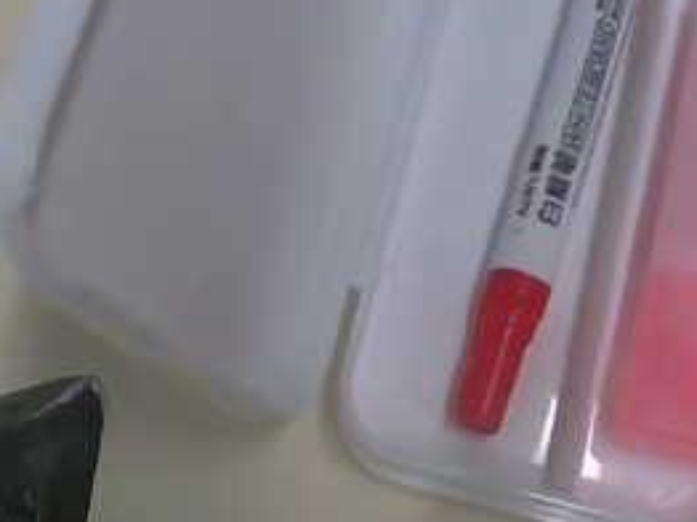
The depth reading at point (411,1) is 24.6 cm.
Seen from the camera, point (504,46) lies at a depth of 25.4 cm.
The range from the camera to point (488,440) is 21.1 cm.
